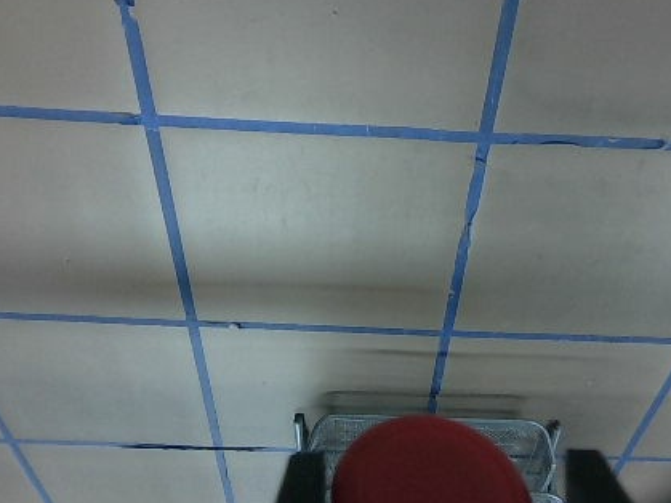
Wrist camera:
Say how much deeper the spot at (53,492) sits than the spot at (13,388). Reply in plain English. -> With the spot at (13,388) set to zero depth, the spot at (53,492) sits at 18.3cm.
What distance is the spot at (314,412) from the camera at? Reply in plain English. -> The distance between the camera and the spot at (314,412) comes out to 81.8cm.
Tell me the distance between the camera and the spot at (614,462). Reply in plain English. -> The spot at (614,462) is at a depth of 87.1cm.
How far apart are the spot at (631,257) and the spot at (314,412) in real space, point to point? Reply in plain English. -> The spot at (314,412) lies at a distance from the spot at (631,257) of about 38.2cm.
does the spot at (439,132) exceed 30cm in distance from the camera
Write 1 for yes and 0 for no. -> 1
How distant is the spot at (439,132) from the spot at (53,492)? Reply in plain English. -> distance from the spot at (53,492) to the spot at (439,132) is roughly 74.8cm
